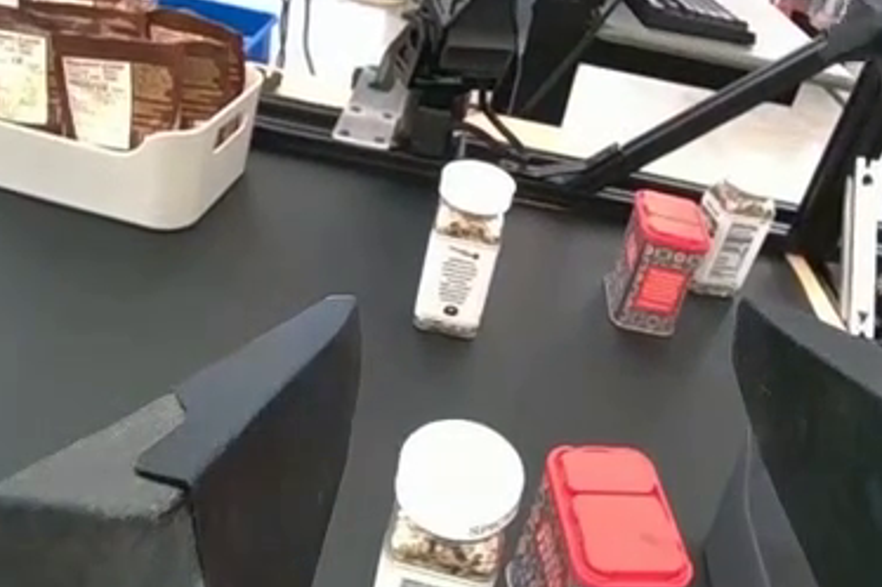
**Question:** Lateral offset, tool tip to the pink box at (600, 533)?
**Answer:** Right 3.7 cm

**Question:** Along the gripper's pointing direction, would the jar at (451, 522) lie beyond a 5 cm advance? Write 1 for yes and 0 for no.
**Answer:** 1

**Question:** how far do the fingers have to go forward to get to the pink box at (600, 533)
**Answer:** 13.4 cm

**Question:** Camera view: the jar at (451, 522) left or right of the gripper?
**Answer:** Left

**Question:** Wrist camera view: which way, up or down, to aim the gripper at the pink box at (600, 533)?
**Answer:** Down

